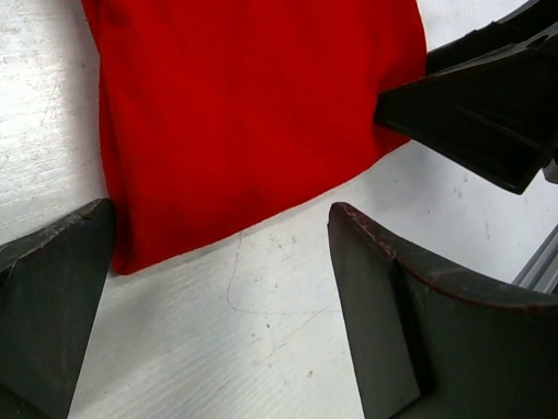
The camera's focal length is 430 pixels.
how much further does the gripper need to advance to be level with the red cloth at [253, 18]
Use m.
=> 0.083
Determine whether the gripper is lined up with the red cloth to a tolerance of 0.014 meters. Answer yes or no.
=> No
